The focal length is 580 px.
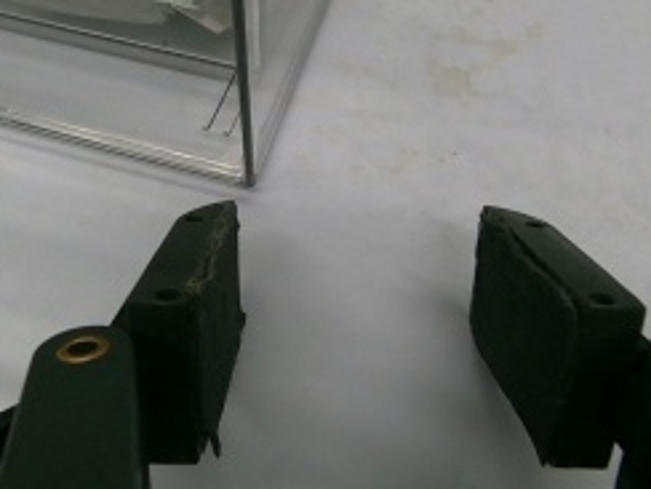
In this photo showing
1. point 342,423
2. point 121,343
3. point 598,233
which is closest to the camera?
point 121,343

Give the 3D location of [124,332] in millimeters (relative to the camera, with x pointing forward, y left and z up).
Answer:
(67, 24, -10)

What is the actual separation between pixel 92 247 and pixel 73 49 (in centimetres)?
5.6

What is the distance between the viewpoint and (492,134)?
136 mm

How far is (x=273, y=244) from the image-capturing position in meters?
0.118

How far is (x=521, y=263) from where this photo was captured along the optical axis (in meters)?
0.081

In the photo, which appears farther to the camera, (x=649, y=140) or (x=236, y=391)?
(x=649, y=140)

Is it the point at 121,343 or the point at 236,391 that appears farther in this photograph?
the point at 236,391

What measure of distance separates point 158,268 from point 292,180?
5.6 centimetres

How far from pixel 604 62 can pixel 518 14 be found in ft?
0.084

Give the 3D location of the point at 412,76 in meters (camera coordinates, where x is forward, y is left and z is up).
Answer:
(0.143, -0.021, 0.042)

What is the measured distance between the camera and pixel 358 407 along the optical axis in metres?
0.104

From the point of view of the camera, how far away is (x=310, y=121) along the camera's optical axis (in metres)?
0.134

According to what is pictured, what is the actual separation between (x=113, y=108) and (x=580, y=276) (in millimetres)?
106

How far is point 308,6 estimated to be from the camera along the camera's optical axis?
0.152m

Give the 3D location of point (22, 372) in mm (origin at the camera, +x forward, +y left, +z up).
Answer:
(103, 55, -23)

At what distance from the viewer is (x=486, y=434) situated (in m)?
0.104

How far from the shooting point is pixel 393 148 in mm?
132

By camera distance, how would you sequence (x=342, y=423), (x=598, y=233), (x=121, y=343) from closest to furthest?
(x=121, y=343) → (x=342, y=423) → (x=598, y=233)

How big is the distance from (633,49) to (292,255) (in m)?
0.109

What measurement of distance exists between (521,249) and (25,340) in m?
0.088

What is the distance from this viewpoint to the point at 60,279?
0.112m

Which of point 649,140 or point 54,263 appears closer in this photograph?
point 54,263
